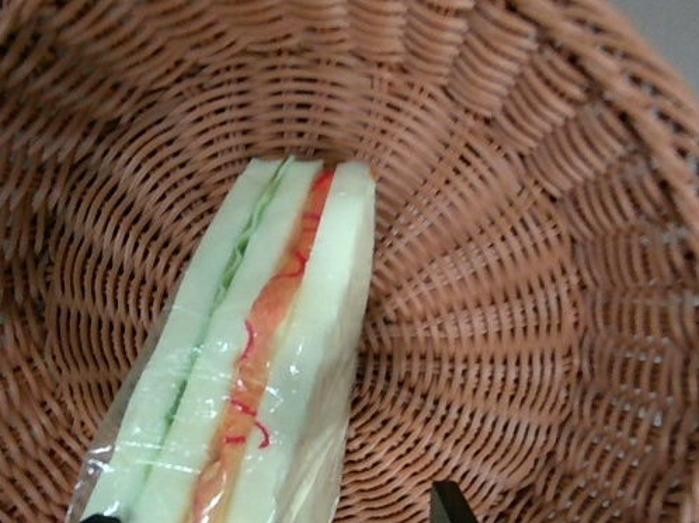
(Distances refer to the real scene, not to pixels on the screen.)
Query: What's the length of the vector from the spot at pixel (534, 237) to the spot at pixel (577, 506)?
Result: Looks like 101mm.
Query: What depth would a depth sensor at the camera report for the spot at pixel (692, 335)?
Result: Estimated at 161mm.
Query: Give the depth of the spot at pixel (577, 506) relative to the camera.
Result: Its depth is about 198mm.
